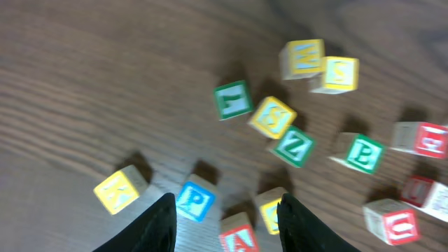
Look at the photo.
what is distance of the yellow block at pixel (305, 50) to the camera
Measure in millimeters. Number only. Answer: 209
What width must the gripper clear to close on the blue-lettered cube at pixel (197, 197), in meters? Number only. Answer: 0.031
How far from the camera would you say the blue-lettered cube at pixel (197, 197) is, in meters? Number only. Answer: 0.207
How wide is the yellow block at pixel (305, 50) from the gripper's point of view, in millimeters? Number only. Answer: 33
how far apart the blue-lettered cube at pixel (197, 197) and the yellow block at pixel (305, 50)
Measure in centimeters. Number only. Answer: 16.7
